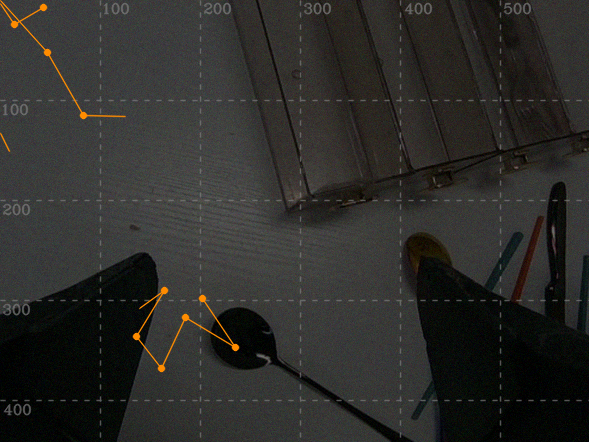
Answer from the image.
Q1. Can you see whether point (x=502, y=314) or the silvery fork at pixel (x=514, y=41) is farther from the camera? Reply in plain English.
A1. Ranking point (x=502, y=314) and the silvery fork at pixel (x=514, y=41) by depth, the farther comes out as the silvery fork at pixel (x=514, y=41).

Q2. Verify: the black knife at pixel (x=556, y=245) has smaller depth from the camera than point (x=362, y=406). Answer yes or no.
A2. No.

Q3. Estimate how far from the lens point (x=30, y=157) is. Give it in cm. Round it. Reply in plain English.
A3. The depth of point (x=30, y=157) is 32 centimetres.

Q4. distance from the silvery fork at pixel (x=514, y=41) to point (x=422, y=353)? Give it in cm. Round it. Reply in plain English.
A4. Straight-line distance, the silvery fork at pixel (x=514, y=41) to point (x=422, y=353): 31 centimetres.

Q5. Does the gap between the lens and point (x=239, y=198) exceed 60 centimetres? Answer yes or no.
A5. No.

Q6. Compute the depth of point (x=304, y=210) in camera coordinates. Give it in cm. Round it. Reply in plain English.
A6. Seen from the camera, point (x=304, y=210) lies at a depth of 36 centimetres.

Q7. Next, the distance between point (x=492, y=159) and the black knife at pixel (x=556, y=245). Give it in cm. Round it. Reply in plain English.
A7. A string stretched from point (x=492, y=159) to the black knife at pixel (x=556, y=245) would measure 12 centimetres.

